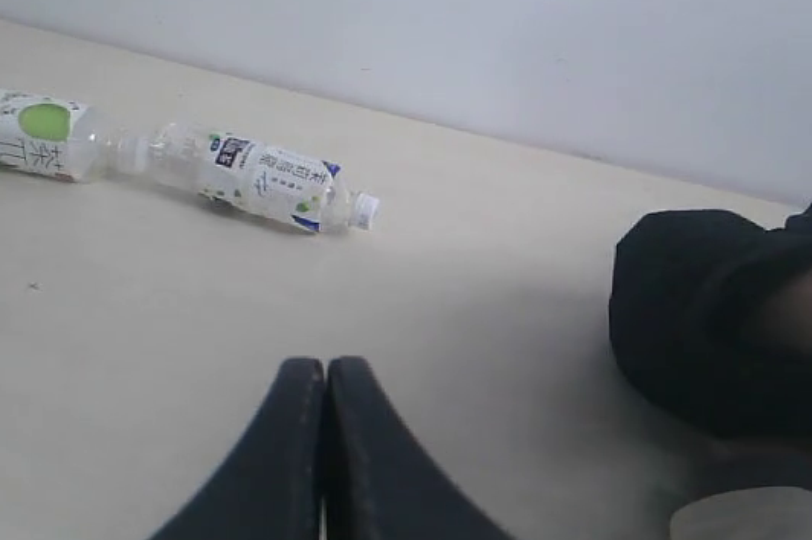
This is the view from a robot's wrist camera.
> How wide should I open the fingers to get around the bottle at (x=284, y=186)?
Probably around 6.0 centimeters.
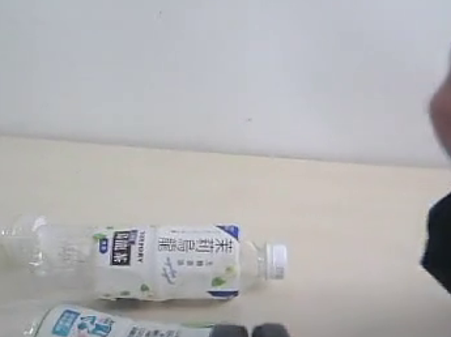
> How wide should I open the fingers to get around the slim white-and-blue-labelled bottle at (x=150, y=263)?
Probably around 6.1 centimeters.
